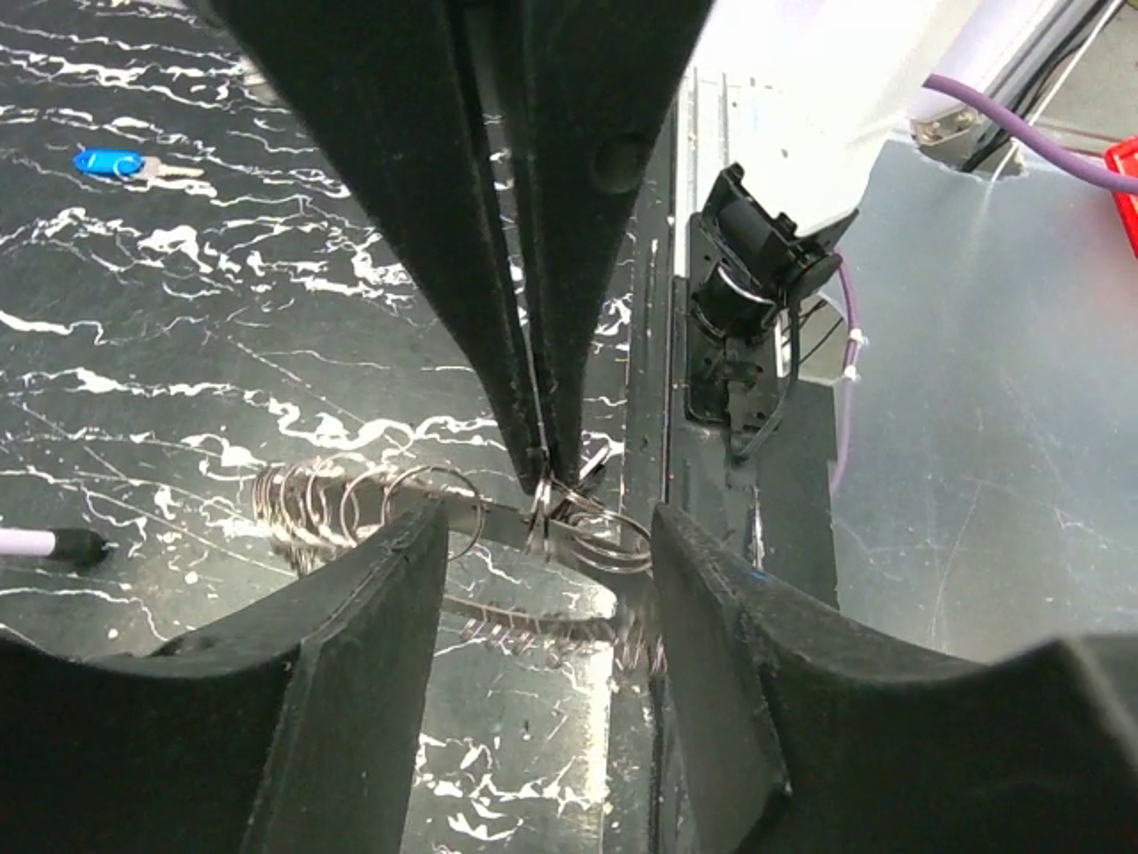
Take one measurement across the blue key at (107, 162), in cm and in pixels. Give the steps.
True size ≈ 5.1 cm
Edges: (73, 162), (143, 162)
Size in the image = 143 - 73 = 70 px
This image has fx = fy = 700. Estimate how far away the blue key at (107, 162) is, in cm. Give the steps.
Distance from the camera = focal length · true size / size in the image = 700 · 5.1 / 70 = 51.0 cm
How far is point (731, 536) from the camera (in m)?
0.47
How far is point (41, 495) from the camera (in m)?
0.42
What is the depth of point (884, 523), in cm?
49.4
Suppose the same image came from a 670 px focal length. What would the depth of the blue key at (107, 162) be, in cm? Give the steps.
Distance from the camera = focal length · true size / size in the image = 670 · 5.1 / 70 = 48.8 cm
